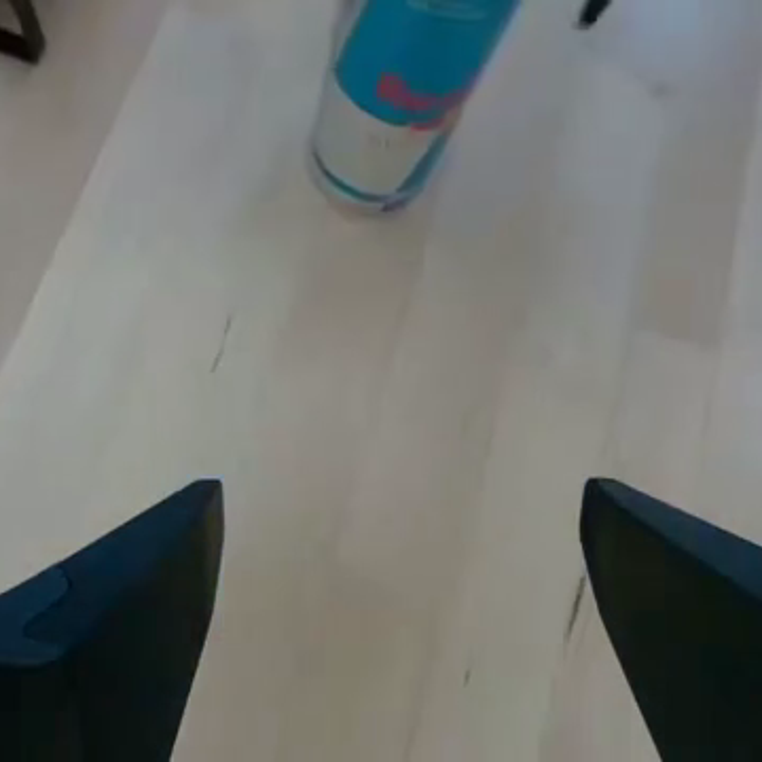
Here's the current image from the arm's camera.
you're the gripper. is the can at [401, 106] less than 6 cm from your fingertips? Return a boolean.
False
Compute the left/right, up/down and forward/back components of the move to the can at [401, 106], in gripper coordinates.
Right: 1.1 cm / up: 6.5 cm / forward: 13.2 cm
